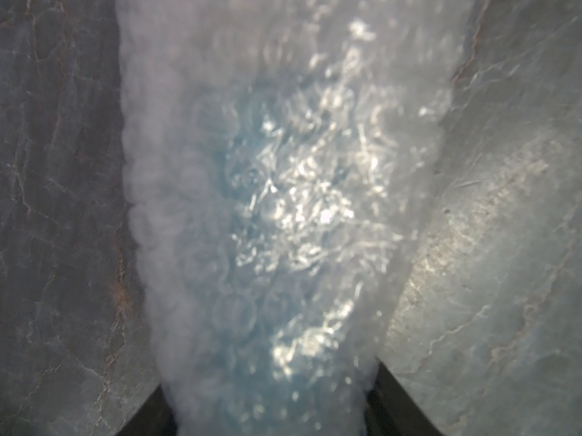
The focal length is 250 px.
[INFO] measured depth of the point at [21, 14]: 113 millimetres
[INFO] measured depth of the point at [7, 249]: 141 millimetres
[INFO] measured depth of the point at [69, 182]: 128 millimetres
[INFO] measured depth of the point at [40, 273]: 142 millimetres
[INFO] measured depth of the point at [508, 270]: 116 millimetres
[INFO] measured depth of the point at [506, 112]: 104 millimetres
